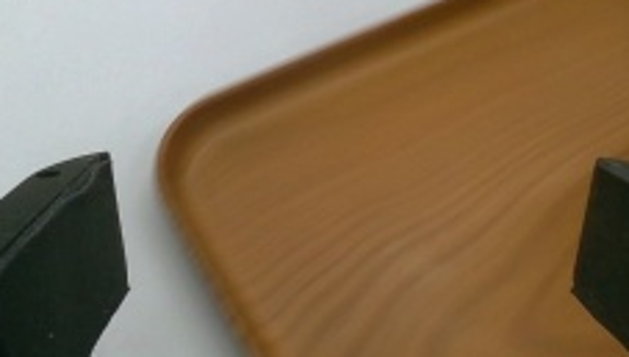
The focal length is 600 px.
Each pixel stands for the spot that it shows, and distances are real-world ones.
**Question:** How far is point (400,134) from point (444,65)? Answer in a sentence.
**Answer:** The straight-line distance between point (400,134) and point (444,65) is 1.6 inches.

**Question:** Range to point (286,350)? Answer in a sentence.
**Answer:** Point (286,350) has a depth from the camera of 6.9 inches.

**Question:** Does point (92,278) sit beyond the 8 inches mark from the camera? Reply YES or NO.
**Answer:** NO

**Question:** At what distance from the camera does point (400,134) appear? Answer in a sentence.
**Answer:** Point (400,134) has a depth from the camera of 8.8 inches.

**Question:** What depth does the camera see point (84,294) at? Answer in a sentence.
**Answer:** From the look of it, point (84,294) is 3.6 inches from the camera.

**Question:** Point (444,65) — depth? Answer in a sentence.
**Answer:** Point (444,65) has a depth from the camera of 9.6 inches.

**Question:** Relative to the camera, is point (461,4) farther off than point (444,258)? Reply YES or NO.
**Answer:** YES

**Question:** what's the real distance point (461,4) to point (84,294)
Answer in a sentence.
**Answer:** The 3D distance between point (461,4) and point (84,294) comes to 8.2 inches.

